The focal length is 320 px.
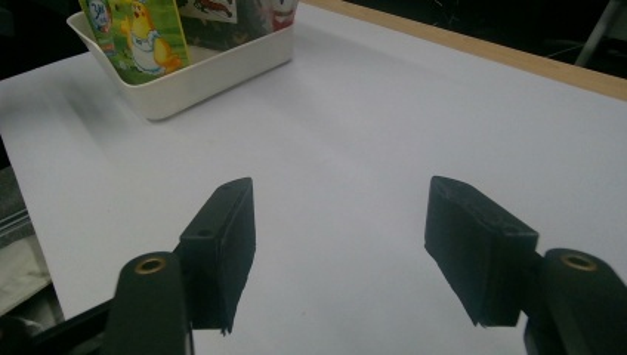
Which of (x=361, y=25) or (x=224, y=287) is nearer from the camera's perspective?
(x=224, y=287)

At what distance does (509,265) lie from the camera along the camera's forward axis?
0.069 metres

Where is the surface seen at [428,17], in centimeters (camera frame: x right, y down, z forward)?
(59.8, -83.4, 164.5)

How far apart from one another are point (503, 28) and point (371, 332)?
6.521 feet

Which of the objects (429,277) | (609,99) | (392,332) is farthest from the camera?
(609,99)

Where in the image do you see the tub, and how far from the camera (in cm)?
[215,70], 36.5 cm

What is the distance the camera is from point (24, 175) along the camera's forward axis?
0.320m

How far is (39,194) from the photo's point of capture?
0.298 meters

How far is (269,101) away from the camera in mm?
376

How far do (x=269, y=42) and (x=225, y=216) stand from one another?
1.200 ft

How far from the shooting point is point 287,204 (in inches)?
10.53

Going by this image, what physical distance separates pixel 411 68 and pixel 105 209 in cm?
37.2

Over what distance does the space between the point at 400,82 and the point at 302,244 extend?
0.248 metres

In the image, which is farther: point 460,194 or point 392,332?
point 392,332

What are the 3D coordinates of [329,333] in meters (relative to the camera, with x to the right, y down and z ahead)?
(0.010, 0.095, 0.196)

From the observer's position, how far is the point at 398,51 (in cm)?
44.2

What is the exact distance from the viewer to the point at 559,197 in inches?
9.97

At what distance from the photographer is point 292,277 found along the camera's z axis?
0.731ft
